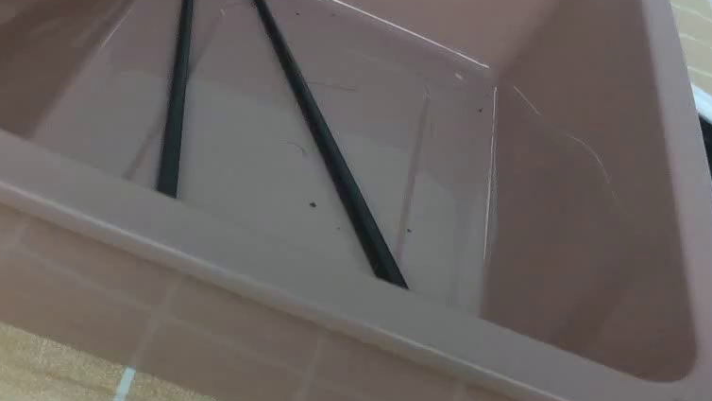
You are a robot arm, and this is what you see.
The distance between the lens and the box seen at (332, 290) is 16.8 centimeters.
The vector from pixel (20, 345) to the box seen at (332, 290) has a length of 11.6 centimeters.
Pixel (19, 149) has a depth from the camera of 16.4 centimeters.
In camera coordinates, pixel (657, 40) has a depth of 31.7 centimeters.
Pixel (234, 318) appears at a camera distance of 20.2 centimeters.
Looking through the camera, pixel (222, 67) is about 36.5 centimeters away.
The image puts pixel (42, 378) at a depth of 23.3 centimeters.
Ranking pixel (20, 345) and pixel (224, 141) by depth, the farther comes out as pixel (224, 141).
